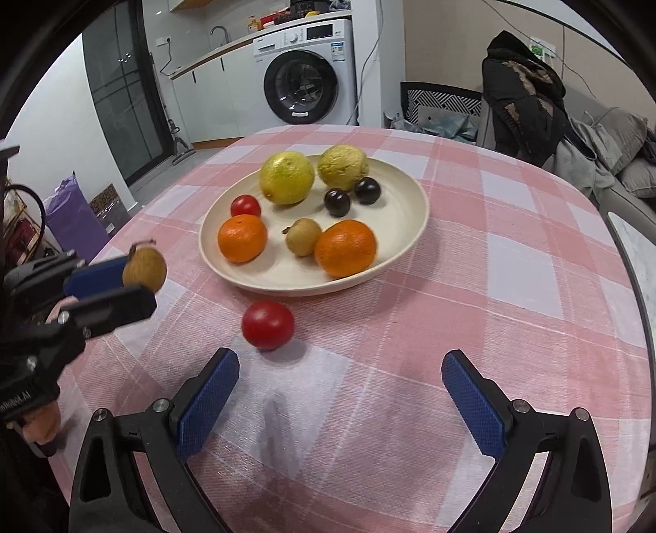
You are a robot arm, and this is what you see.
the spot at pixel (415, 151) camera depth (millimetres)	320
camera range to the spot at pixel (328, 80) (millimetres)	945
farther item, the spot at pixel (486, 417) vs the spot at pixel (278, 130)	spot at pixel (278, 130)
